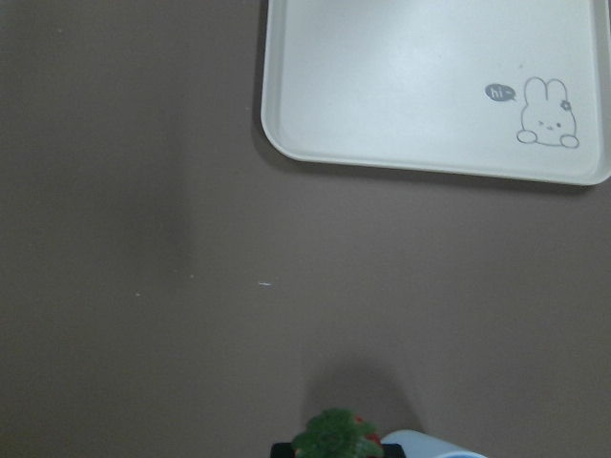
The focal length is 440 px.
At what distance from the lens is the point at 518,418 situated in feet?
1.116

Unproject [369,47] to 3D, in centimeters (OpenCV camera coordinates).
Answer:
(5.3, -15.2, 36.5)

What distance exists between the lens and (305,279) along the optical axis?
32.9 centimetres

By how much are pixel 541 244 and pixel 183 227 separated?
0.940ft

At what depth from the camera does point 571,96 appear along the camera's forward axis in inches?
15.38

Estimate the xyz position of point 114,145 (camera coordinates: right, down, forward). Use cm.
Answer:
(-13.8, -6.2, 32.0)

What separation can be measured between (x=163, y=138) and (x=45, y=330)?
6.08 inches

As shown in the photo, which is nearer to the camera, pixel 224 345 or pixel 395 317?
pixel 224 345

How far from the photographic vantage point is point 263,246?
12.89 inches

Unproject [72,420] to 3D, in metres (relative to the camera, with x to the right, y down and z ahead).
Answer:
(-0.153, 0.123, 0.289)

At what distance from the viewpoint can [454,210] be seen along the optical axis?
1.173 feet

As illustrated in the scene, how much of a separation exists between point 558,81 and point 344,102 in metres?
0.198

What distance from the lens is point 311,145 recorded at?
1.125ft

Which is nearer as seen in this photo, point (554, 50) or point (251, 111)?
point (251, 111)

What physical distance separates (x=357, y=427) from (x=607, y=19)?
45.7 centimetres

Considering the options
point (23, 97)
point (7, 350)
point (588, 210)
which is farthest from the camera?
point (588, 210)

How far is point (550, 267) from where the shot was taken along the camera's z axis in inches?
14.34

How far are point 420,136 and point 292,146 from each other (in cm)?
10.6

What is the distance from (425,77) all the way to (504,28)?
0.309ft

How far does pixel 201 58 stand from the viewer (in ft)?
1.119

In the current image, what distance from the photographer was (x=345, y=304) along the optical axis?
331 millimetres

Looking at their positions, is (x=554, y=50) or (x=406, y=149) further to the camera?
(x=554, y=50)

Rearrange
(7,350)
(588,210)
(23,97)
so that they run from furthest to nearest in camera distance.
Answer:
(588,210) → (23,97) → (7,350)
